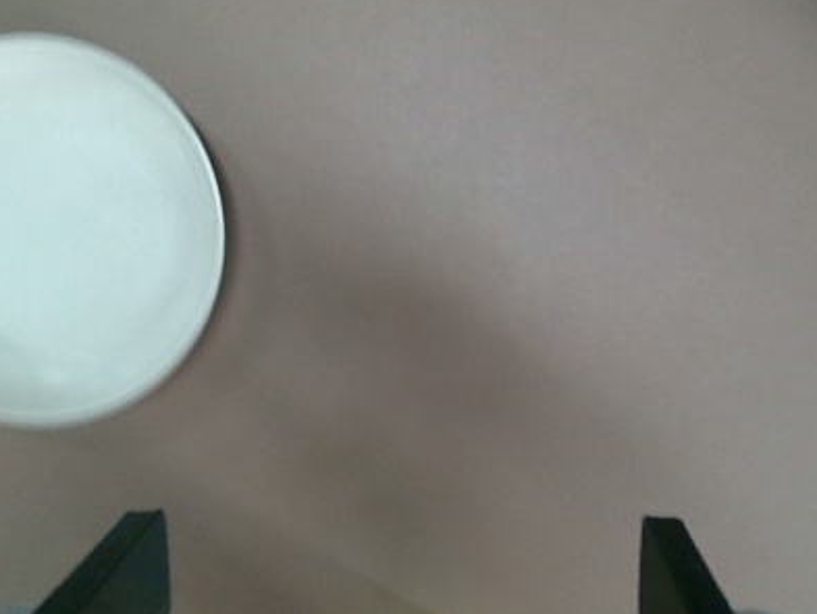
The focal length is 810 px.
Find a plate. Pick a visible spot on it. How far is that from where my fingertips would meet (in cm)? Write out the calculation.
Where the fingertips would meet: at (411, 536), depth ≈ 16.4 cm
Plate: at (32, 227), depth ≈ 43.2 cm
Forward = object depth − fingertip depth = 43.2 − 16.4 = 26.8 cm
Right of the fingertips ≈ -22.3 cm
Down from the fingertips ≈ -6.8 cm
Total distance = √(forward² + right² + down²) = √(26.8² + (-22.3)² + (-6.8)²) = 35.5 cm
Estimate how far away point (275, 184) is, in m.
0.436
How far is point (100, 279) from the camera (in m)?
0.433
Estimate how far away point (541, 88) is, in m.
0.434
